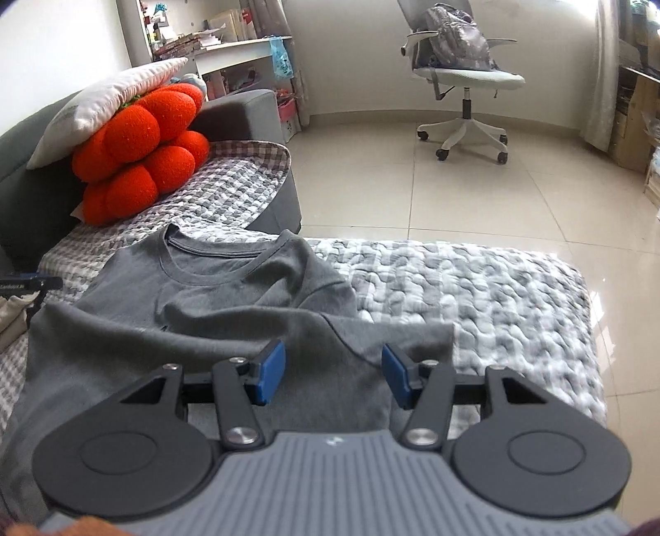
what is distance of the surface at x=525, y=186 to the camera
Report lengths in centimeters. Maybe 115.3 centimetres.
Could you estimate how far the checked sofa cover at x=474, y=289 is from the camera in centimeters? 27.1 centimetres or so.
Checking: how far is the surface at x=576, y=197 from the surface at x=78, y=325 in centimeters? About 168.3 centimetres.
